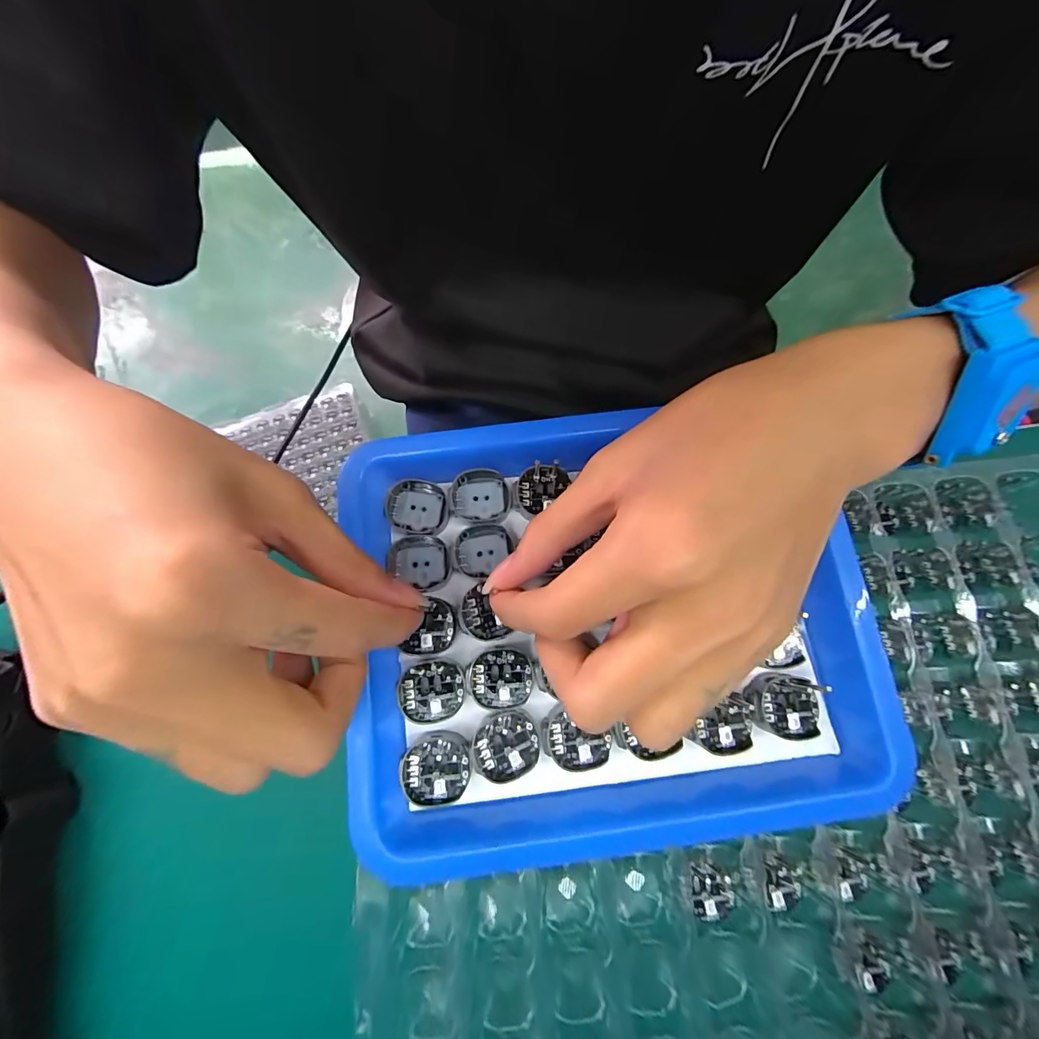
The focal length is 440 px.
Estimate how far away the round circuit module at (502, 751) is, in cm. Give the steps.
Edges: (504, 711), (504, 783)
Actual size: about 3.0 cm
Apparent size = 783 - 711 = 72 px
Depth = focal length * actual size / apparent size = 440 * 3.0 / 72 = 18.3 cm
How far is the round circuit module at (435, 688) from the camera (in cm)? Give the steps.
Edges: (397, 691), (464, 691)
Actual size: about 2.8 cm
Apparent size = 464 - 397 = 67 px
Depth = focal length * actual size / apparent size = 440 * 2.8 / 67 = 18.4 cm
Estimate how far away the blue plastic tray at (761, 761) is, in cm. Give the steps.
Edges: (346, 743), (914, 743)
Actual size: about 25.3 cm
Apparent size = 914 - 346 = 568 px
Depth = focal length * actual size / apparent size = 440 * 25.3 / 568 = 19.6 cm
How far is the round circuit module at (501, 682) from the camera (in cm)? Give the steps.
Edges: (468, 678), (533, 678)
Actual size: about 2.8 cm
Apparent size = 533 - 468 = 65 px
Depth = focal length * actual size / apparent size = 440 * 2.8 / 65 = 19.0 cm
